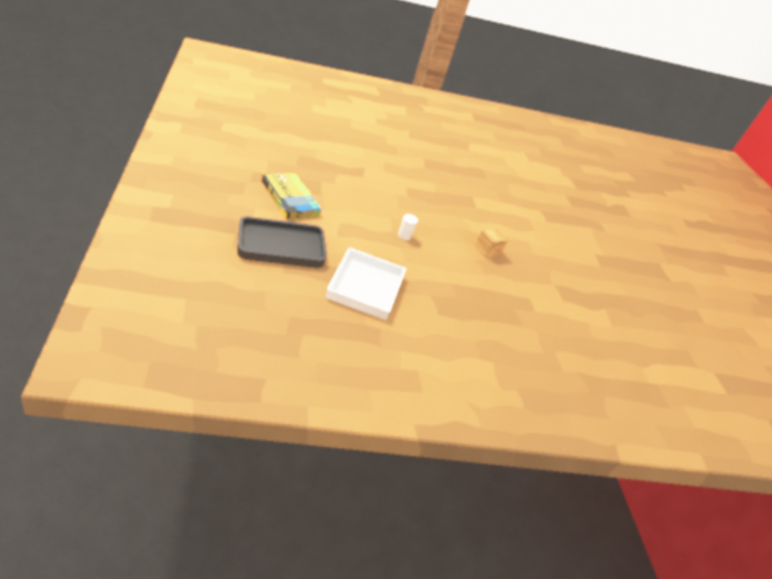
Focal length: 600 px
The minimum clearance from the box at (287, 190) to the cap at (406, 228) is 5 inches.
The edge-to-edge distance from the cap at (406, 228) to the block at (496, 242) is 4 inches.
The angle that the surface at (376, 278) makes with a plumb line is 90°.
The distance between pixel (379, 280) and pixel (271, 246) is 6 inches.
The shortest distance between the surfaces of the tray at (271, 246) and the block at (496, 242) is 9 inches.
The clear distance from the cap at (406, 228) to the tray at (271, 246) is 5 inches.
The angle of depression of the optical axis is 38°.
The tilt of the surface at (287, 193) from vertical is 89°.
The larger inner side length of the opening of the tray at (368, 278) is 4 inches.
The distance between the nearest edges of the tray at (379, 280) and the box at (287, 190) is 4 inches.
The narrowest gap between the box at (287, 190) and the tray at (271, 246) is 1 inch.
